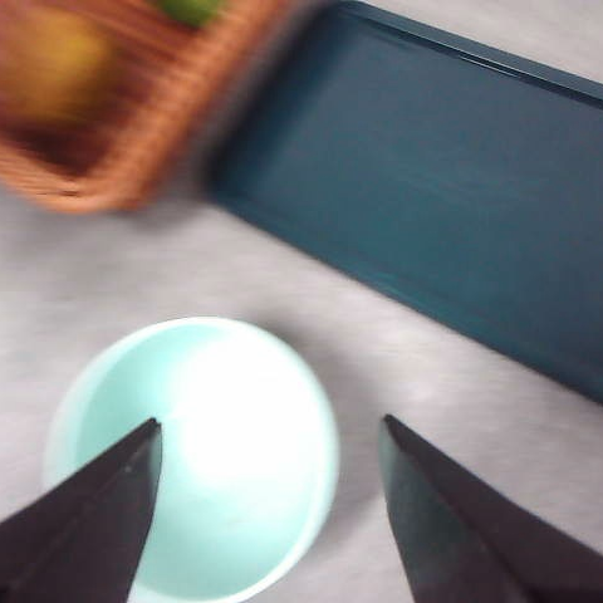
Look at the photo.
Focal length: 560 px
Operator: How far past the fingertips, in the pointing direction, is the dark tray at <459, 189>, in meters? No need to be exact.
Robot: Close to 0.21 meters.
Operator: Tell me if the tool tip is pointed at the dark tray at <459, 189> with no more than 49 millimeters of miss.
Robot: Nope.
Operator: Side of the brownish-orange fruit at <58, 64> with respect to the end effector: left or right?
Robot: Left, I think.
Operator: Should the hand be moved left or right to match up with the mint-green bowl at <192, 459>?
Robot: left
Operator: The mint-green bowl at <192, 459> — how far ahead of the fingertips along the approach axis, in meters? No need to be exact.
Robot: About 0.14 meters.
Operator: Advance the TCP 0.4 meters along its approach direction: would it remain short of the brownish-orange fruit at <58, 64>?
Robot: Nope.
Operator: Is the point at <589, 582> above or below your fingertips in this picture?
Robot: The point at <589, 582> appears below the fingertips in the picture.
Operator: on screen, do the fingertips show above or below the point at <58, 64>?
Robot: In the 2D image, the fingertips are below the point at <58, 64>.
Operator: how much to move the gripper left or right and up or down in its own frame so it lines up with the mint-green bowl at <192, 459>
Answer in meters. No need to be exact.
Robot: It's 0.04 meters to the left and 0.11 meters down in the gripper's frame.
